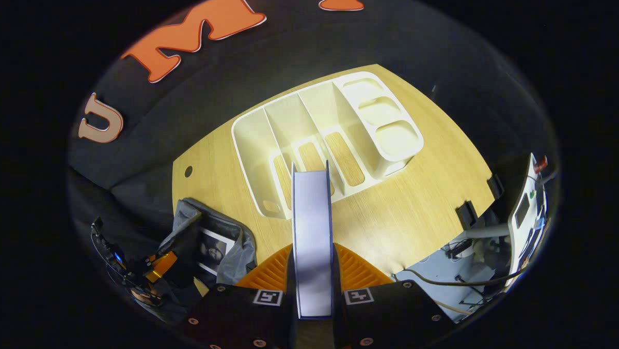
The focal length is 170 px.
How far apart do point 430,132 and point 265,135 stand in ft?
1.521

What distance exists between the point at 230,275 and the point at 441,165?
655mm

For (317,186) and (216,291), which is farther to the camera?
(317,186)

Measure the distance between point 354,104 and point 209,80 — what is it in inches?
16.78

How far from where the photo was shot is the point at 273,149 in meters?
0.451

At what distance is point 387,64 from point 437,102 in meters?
0.477

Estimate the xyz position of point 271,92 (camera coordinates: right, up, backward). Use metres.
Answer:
(-0.141, 0.349, -0.538)

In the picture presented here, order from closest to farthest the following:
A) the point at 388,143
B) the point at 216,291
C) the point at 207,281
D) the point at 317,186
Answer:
the point at 216,291 < the point at 317,186 < the point at 388,143 < the point at 207,281

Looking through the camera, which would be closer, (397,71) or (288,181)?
(288,181)

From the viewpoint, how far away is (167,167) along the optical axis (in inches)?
22.54

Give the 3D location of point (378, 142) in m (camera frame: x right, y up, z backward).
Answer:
(0.119, 0.064, -0.265)

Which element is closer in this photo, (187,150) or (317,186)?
(317,186)

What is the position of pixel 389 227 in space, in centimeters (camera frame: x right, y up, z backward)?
(18.2, -13.6, -32.8)

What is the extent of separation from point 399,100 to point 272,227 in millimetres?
590

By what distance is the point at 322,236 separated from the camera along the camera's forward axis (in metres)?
0.126

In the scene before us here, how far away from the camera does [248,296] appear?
0.057 metres

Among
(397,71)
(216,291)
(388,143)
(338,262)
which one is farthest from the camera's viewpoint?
(397,71)

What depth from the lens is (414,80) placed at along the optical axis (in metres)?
0.613

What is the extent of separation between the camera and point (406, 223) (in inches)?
12.61

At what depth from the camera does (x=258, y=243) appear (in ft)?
1.307

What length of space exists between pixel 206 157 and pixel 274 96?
15.14 inches

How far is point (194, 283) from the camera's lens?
37.9 cm

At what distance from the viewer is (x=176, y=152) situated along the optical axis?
1.911ft
